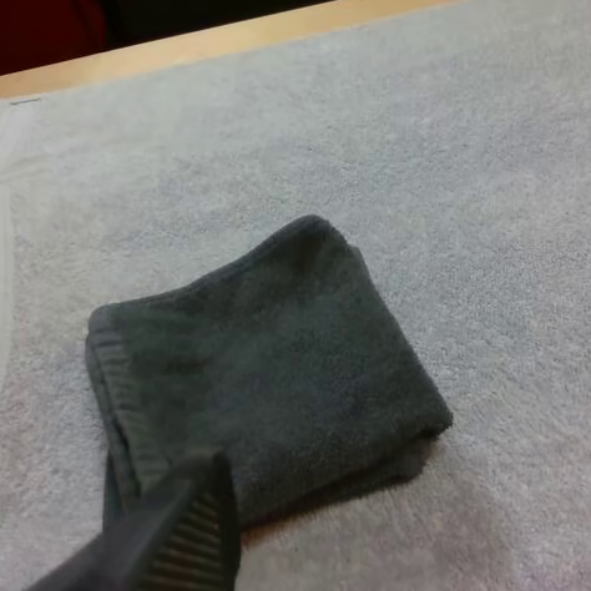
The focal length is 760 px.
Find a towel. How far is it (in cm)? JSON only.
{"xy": [276, 360], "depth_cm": 35.4}
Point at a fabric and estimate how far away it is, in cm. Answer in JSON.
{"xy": [539, 163], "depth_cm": 47.0}
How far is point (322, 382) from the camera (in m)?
0.341
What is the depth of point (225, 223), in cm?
46.3
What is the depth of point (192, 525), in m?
0.090
